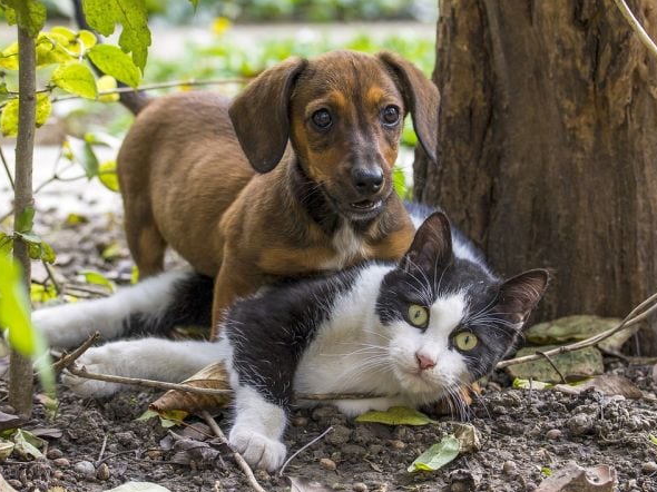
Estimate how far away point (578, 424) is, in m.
3.021
